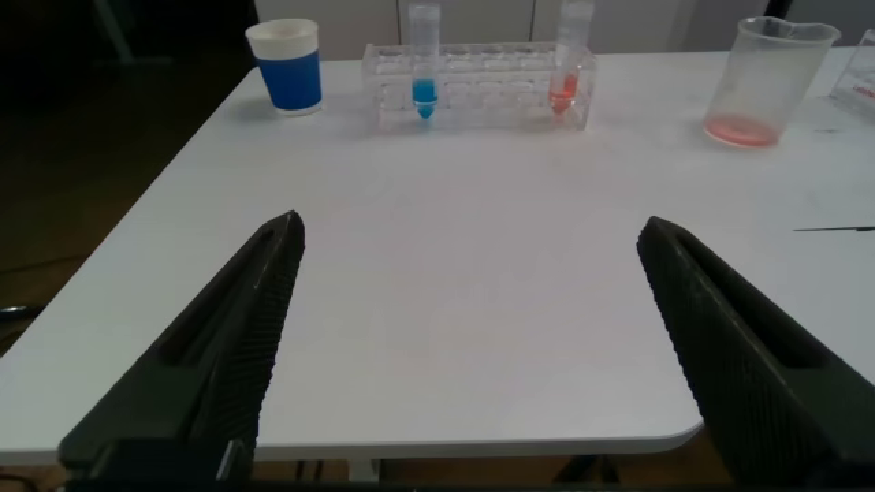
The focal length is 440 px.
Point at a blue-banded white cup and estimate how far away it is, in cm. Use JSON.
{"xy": [283, 40], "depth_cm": 46.1}
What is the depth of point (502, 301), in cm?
29.8
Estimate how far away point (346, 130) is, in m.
0.494
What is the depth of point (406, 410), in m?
0.240
